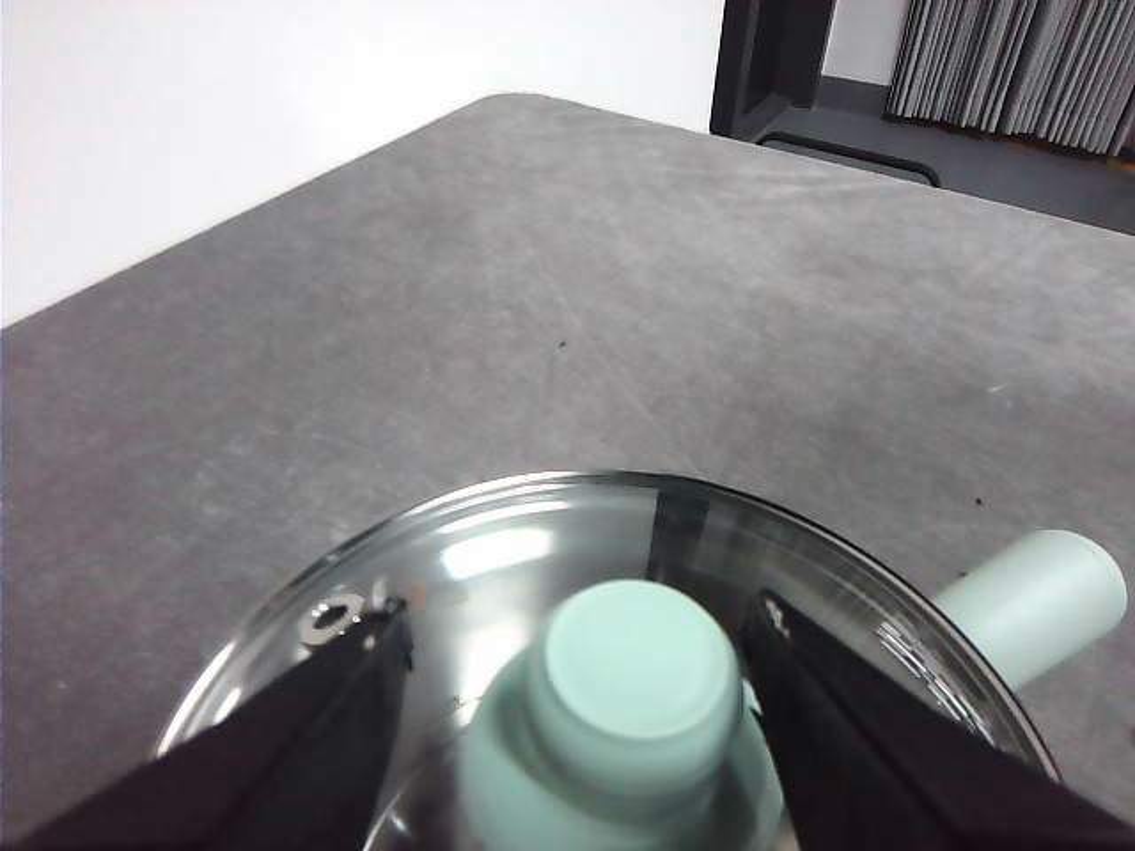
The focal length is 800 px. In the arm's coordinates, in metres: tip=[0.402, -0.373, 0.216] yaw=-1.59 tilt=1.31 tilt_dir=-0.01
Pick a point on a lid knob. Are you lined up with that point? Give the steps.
Lid knob: pixel (639, 665)
Spot straight below the gripper: (586, 619)
Offset right in the image ≈ 0.006 m
Offset up in the image ≈ -0.013 m
Image right, in the arm's axes = (cos(yaw), sin(yaw)) = (cos(-1.59), sin(-1.59)) = (-0.019, -1.000)
Image up, in the arm's axes = (-sin(yaw), cos(yaw)) = (1.000, -0.019)
Move = offset right × image right + offset up × image up = 0.006 × (-0.019, -1.000) + (-0.013) × (1.000, -0.019) = (-0.013, -0.006) m
Target = tip + move = (0.402, -0.373) + (-0.013, -0.006) = (0.389, -0.379) m
Distance to move = √((-0.013)² + (-0.006)²) = 0.014 m
Lined up (within 0.02 m)? 0.014 < 0.02, so yes
